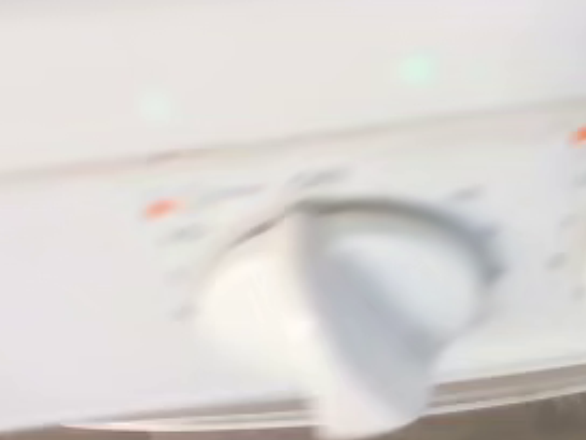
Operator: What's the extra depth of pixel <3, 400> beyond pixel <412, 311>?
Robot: 4 centimetres
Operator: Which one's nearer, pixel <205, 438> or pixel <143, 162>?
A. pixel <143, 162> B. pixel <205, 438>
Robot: A.
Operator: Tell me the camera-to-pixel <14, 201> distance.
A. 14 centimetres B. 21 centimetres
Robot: B.
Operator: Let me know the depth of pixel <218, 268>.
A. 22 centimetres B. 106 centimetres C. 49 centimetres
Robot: A.
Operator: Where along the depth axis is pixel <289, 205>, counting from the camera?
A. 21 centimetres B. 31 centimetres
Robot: A.
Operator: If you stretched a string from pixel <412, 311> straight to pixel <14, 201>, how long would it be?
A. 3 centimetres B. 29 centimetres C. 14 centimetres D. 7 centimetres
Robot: D.
